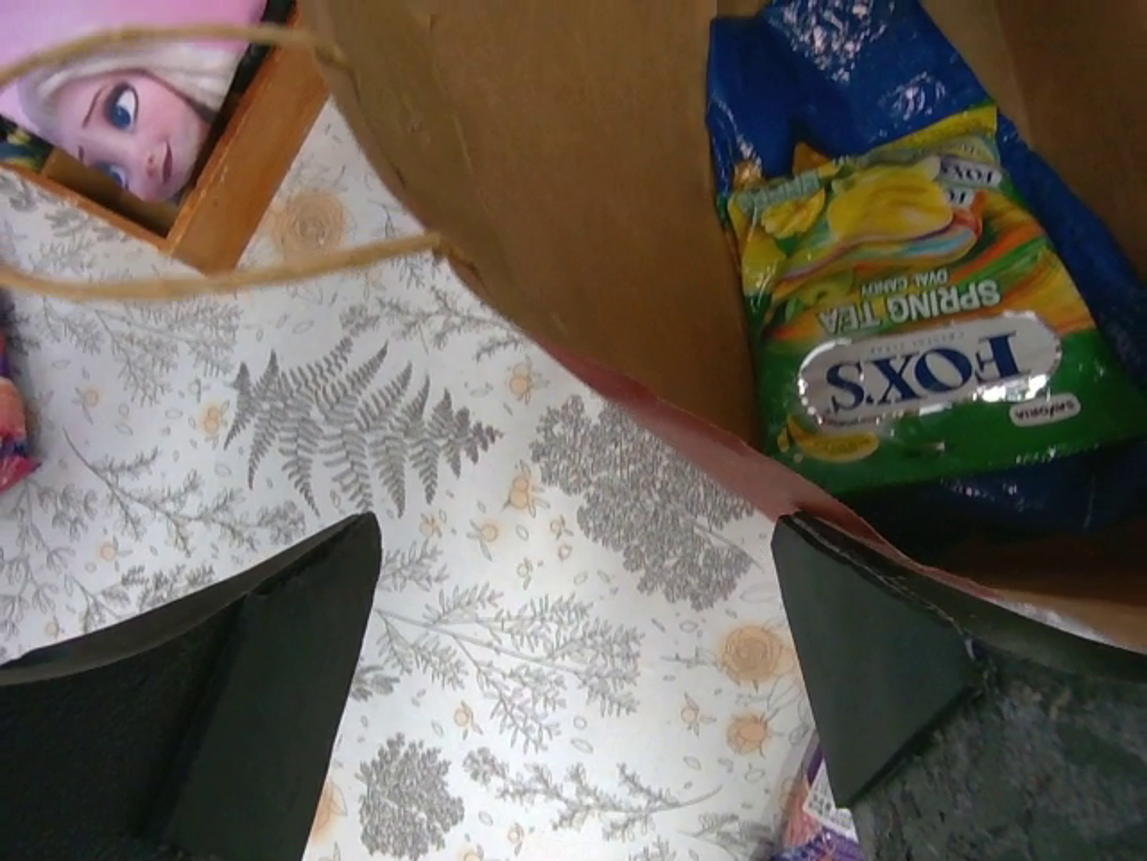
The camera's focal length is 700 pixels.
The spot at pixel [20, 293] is 0.000 metres above the table.
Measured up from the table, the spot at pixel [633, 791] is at 0.000 metres.
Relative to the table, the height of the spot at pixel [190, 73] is 0.076 metres.
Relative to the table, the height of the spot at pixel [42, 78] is 0.084 metres.
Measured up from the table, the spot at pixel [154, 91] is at 0.077 metres.
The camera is 0.365 metres above the table.
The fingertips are 0.216 metres off the table.
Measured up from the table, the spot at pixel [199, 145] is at 0.052 metres.
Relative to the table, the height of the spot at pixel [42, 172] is 0.047 metres.
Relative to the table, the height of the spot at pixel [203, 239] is 0.033 metres.
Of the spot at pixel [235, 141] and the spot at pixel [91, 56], the spot at pixel [235, 141] is lower.
